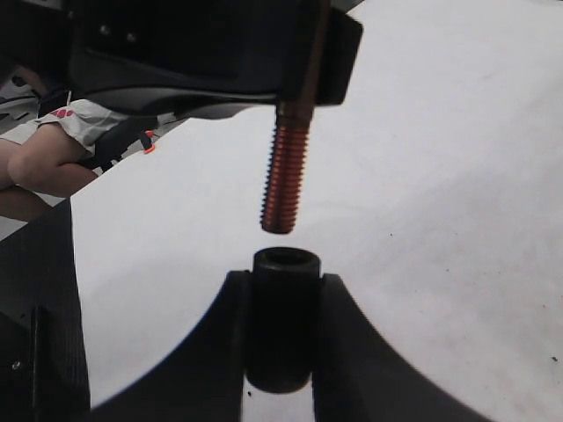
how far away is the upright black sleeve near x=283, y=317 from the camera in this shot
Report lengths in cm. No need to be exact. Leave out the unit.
11

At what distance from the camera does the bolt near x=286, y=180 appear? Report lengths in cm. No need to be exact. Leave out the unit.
11

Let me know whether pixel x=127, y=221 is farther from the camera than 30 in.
no

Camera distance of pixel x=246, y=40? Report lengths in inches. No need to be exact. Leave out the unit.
4

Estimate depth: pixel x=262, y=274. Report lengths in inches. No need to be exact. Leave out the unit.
4

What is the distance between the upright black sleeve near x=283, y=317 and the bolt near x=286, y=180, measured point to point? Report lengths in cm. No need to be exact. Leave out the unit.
3

